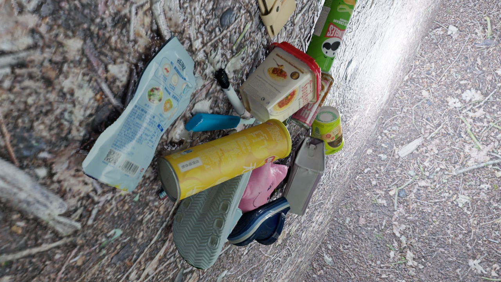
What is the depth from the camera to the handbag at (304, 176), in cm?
105.8
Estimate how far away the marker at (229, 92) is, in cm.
61.2
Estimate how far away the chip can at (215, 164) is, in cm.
57.0
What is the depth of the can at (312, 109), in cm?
92.4
